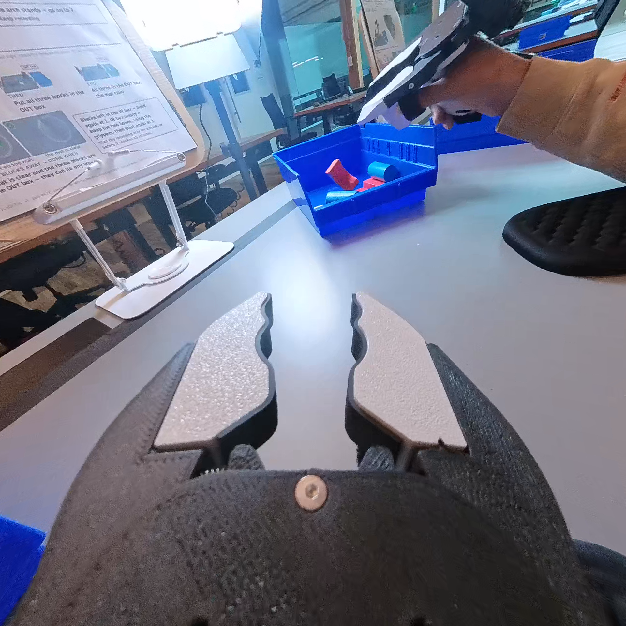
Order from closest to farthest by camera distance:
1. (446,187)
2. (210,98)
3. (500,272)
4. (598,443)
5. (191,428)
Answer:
(191,428)
(598,443)
(500,272)
(446,187)
(210,98)

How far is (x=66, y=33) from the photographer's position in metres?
0.33

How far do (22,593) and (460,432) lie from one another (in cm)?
26.9

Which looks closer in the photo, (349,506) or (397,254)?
(349,506)

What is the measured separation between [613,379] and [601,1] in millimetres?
3760

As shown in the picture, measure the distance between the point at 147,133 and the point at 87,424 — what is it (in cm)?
39.8

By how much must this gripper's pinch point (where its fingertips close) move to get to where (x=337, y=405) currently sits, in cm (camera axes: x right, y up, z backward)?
(1.9, -8.1, -6.1)

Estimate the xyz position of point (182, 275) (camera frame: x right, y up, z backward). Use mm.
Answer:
(-224, 65, -452)

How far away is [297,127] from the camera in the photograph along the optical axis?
3672mm

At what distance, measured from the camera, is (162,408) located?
69 millimetres

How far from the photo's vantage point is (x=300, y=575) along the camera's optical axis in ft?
0.13

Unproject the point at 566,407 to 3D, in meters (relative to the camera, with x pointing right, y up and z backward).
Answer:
(0.159, -0.059, -0.165)

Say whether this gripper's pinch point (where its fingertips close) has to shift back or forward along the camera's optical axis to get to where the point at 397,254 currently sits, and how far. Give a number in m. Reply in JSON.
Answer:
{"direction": "forward", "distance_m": 0.198}

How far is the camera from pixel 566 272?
242 millimetres

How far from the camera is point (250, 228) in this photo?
557 mm

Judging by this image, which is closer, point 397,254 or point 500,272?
point 500,272

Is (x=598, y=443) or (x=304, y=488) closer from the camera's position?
(x=304, y=488)

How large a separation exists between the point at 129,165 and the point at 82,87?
0.10 m

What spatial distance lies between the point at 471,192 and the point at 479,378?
14.06 inches

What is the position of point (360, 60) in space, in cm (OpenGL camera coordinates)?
(79.2, 422.0, -438.3)

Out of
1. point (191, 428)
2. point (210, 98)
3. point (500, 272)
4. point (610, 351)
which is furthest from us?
point (210, 98)

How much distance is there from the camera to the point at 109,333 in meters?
0.38

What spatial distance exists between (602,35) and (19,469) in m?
4.37

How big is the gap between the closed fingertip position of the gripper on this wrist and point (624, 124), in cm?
37.2

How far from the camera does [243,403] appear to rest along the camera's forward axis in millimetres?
71

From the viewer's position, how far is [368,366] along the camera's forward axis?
0.08 m

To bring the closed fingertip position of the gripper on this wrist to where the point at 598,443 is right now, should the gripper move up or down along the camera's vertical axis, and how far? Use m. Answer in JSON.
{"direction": "down", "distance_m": 0.082}
